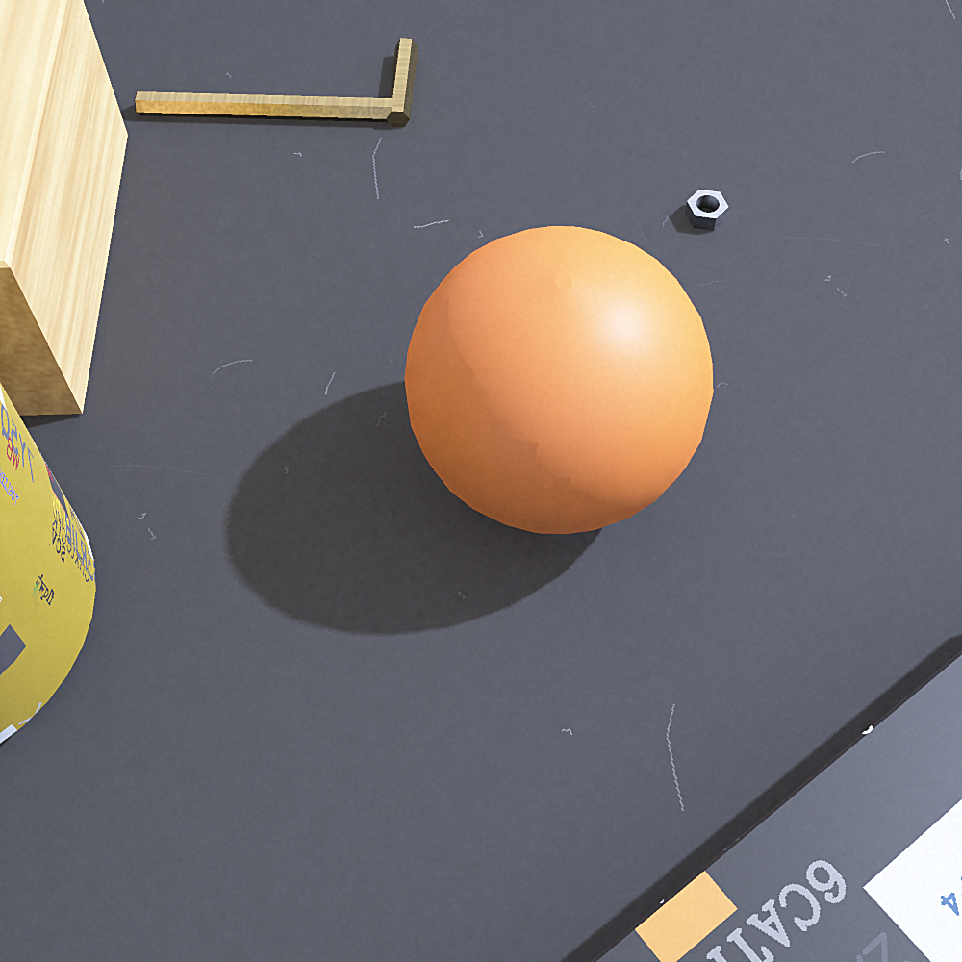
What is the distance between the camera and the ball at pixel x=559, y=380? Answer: 9.9 inches
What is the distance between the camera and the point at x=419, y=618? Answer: 11.6 inches
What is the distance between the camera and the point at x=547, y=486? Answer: 10.3 inches
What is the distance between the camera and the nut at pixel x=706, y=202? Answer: 13.9 inches
